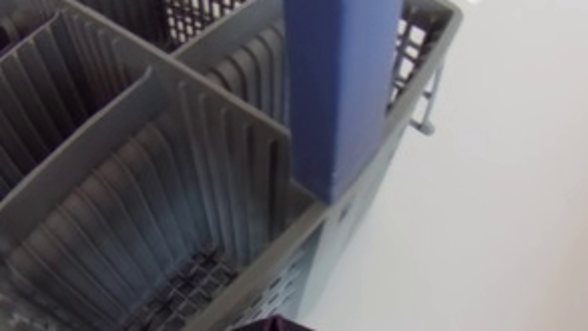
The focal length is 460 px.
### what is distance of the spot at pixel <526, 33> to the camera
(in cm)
Around 32.1 centimetres.

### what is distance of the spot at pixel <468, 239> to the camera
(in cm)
Around 21.9 centimetres.

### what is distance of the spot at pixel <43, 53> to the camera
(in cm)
Around 16.8 centimetres.

